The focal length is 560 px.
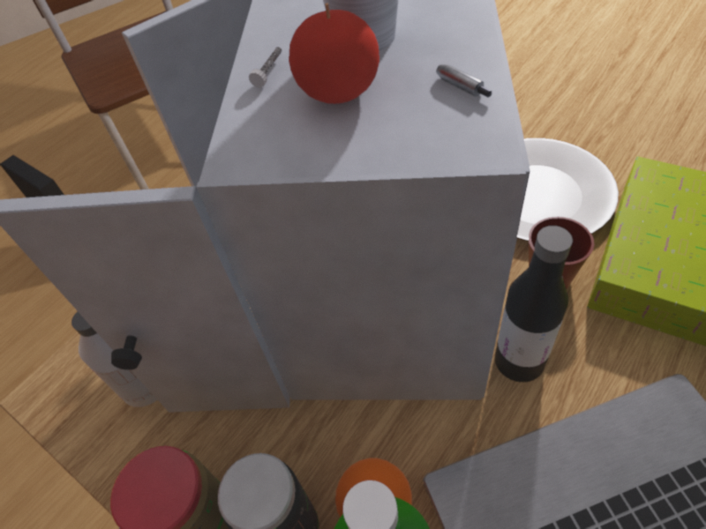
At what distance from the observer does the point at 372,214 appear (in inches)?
16.23

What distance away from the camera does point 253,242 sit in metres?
0.445

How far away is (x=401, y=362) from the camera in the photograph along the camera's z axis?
595 mm

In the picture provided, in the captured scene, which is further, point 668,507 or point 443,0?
point 668,507

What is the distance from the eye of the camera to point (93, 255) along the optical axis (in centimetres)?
44.1

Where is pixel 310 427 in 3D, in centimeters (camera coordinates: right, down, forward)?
(-5.0, 19.1, 66.1)

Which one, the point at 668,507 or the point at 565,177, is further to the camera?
the point at 565,177

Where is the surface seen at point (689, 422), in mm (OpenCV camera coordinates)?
(364, 171, 609)

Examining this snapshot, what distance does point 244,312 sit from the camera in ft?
1.663

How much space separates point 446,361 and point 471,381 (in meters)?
0.054

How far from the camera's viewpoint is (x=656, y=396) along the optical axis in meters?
0.631

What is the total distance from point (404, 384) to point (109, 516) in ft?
3.771

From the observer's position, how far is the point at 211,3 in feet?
1.859

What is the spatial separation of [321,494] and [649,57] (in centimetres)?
93.9

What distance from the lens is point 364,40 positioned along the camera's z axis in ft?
1.304

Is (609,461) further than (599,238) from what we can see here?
No

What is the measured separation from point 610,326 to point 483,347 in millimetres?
236
